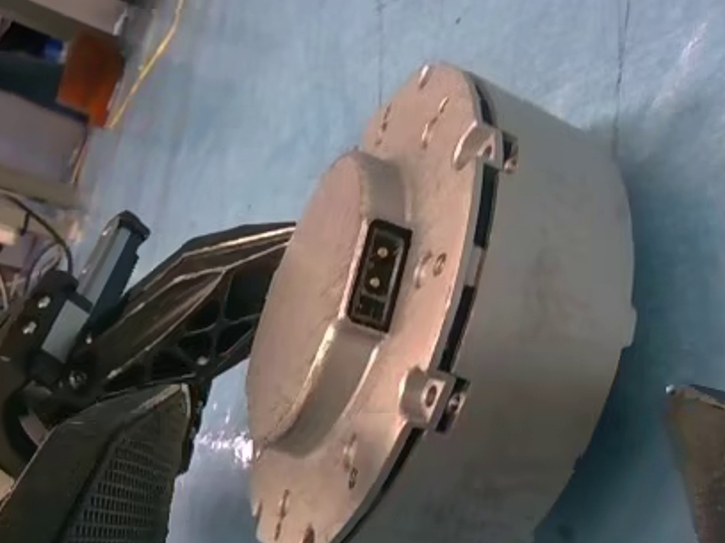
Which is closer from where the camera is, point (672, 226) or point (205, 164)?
point (672, 226)

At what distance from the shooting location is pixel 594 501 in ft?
0.387

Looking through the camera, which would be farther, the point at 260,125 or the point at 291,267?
the point at 260,125

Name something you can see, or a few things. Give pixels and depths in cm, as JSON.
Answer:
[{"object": "housing", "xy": [531, 364], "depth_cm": 9.3}]

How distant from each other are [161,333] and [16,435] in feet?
0.190

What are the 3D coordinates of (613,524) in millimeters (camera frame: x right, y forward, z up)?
(41, 113, -42)

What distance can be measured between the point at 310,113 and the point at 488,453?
0.221m

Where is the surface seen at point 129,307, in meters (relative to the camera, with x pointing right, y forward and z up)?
(-0.059, 0.177, -0.009)

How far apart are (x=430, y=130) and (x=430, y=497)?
6.0 cm

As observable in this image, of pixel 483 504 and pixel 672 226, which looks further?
pixel 672 226

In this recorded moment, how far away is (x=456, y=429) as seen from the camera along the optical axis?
0.092 m

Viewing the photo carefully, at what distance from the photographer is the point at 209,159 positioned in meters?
0.423

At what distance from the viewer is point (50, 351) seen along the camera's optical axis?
18.0 centimetres

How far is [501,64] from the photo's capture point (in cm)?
18.4

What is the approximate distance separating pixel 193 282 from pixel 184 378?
0.026 m

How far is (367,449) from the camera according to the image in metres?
0.097

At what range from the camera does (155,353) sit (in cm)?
17.0

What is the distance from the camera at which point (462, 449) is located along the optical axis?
0.304 ft
